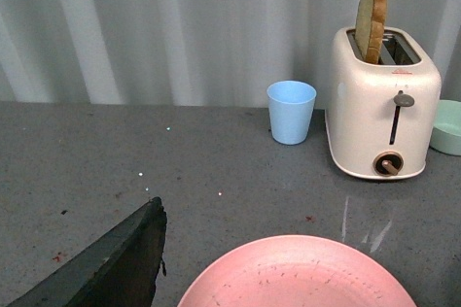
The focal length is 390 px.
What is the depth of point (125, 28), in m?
0.677
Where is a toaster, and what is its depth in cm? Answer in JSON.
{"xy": [381, 108], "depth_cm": 48.2}
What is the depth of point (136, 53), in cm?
70.7
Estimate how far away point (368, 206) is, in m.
0.511
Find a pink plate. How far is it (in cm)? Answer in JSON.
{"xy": [284, 295], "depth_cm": 39.5}
